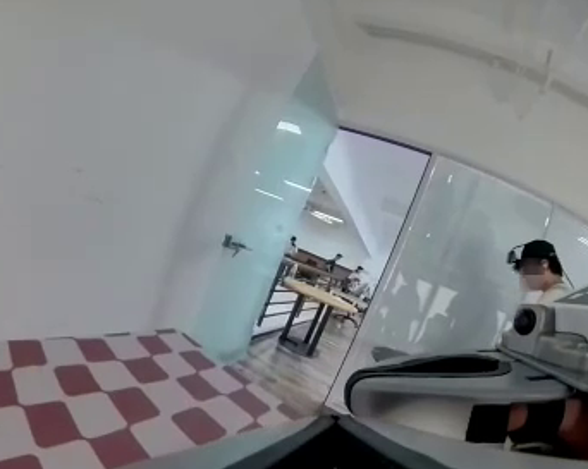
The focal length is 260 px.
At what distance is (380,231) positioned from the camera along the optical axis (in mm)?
2518

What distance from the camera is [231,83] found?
1.291 meters

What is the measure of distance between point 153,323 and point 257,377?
1110mm

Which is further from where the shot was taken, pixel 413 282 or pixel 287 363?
pixel 287 363

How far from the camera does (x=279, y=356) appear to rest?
8.648 ft

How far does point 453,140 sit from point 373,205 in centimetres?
95.1

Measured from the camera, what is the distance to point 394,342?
183.3cm

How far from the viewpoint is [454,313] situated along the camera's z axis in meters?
1.719

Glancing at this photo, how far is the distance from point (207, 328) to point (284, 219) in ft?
3.421

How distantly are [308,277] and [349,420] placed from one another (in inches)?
126.42

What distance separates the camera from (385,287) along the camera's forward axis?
6.407ft

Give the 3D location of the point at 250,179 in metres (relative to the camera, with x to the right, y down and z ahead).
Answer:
(-0.277, -0.350, 1.677)

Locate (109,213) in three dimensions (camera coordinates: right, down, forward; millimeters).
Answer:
(-753, -109, 989)

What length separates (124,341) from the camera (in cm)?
52.5

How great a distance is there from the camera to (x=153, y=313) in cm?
131.3

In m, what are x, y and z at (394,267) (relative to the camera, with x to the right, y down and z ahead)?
(0.801, 0.246, 1.966)

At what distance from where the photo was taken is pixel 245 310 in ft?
6.710

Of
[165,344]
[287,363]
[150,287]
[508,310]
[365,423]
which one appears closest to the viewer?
[365,423]

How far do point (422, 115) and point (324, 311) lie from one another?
7.812ft

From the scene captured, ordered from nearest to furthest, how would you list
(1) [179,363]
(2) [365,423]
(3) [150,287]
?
(2) [365,423], (1) [179,363], (3) [150,287]

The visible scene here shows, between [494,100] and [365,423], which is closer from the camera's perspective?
[365,423]

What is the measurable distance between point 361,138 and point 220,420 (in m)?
2.504

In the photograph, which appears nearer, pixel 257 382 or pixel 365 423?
pixel 365 423
